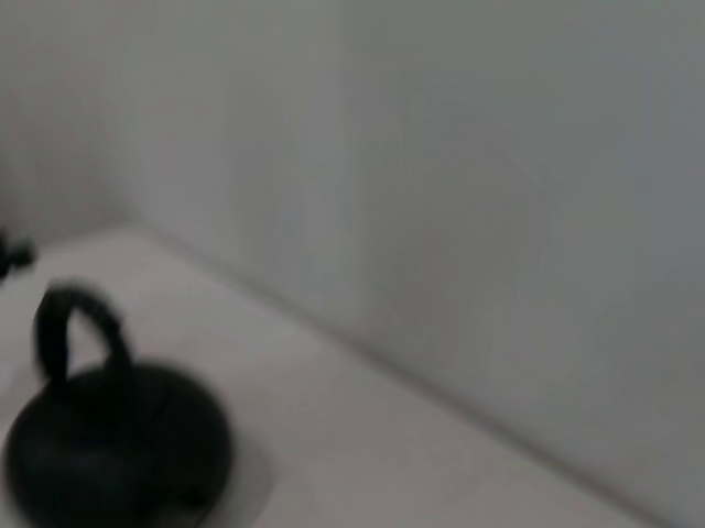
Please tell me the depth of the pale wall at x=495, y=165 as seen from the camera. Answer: Approximately 396 mm.
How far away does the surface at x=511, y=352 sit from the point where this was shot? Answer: Approximately 445 mm.
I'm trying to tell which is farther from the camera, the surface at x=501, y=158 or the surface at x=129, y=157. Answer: The surface at x=129, y=157.
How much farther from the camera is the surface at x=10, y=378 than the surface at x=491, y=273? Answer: Approximately 114 mm.
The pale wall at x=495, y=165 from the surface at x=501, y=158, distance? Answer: Approximately 6 mm.
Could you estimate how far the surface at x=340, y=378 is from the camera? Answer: Approximately 518 mm.
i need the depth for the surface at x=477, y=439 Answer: Approximately 454 mm.
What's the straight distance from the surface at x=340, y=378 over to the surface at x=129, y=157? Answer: Approximately 374 mm.
